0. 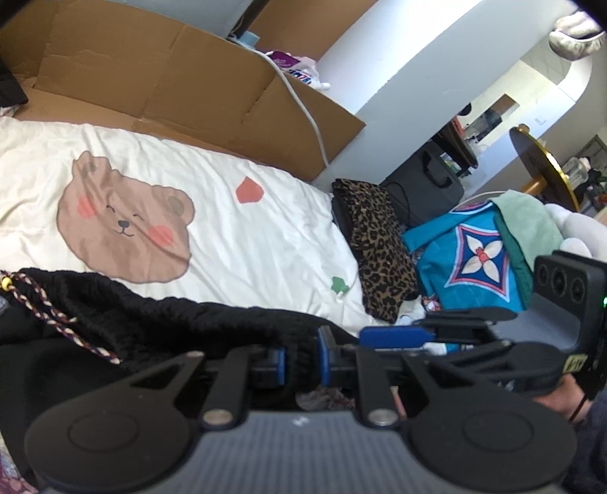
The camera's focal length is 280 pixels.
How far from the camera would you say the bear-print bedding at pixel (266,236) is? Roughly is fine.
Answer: The camera is 0.46 meters from the bear-print bedding at pixel (266,236).
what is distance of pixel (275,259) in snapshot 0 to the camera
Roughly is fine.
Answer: The camera is 0.44 meters from pixel (275,259) in snapshot 0.
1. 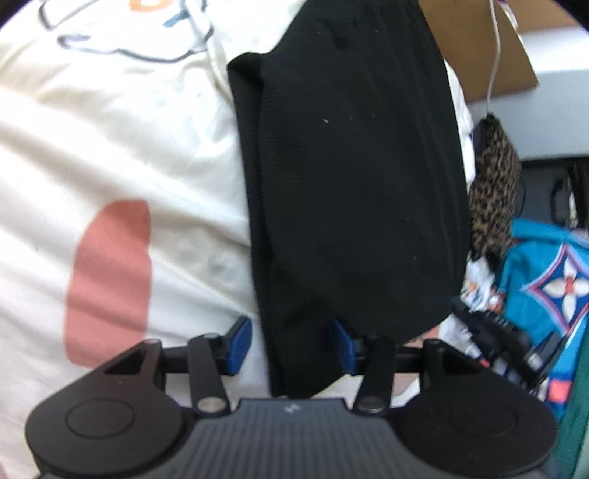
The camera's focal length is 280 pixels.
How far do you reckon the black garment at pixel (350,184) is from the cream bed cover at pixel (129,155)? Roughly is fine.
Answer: approx 0.14 meters
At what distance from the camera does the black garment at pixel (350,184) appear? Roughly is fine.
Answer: Approximately 0.18 meters.
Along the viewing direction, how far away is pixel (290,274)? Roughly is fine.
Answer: I'd estimate 0.15 meters.
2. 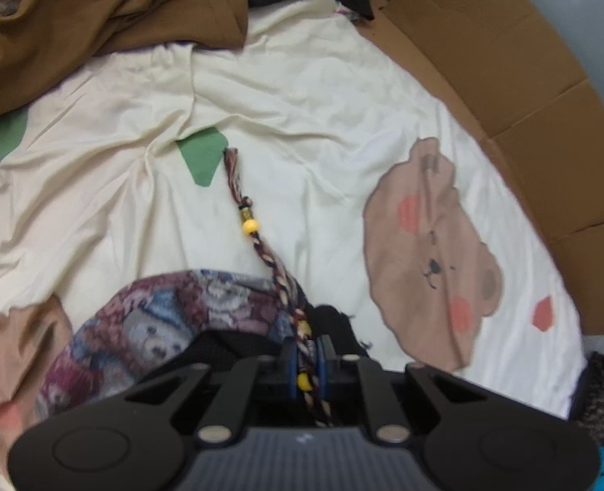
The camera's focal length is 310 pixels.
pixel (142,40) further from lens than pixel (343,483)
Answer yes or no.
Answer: Yes
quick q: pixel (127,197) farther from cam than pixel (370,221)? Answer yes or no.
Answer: No
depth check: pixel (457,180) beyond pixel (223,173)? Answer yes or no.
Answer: Yes
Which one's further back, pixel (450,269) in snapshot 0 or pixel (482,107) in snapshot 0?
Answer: That would be pixel (482,107) in snapshot 0.
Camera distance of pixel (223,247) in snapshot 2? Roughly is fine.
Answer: Maybe 0.20 meters.
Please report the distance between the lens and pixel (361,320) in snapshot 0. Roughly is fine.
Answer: Roughly 0.47 meters from the viewpoint.
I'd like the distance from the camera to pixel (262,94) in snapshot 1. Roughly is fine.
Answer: It's roughly 0.13 meters from the lens.
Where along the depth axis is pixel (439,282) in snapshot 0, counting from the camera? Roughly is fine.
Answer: That's 0.66 meters.
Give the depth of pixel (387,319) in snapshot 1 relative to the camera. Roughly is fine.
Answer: Estimated at 0.22 meters.
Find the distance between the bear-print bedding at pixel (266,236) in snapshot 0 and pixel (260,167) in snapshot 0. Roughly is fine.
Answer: It comes to 0.18 meters.
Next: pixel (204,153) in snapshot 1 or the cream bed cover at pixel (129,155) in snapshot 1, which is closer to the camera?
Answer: The cream bed cover at pixel (129,155) in snapshot 1 is the nearer one.
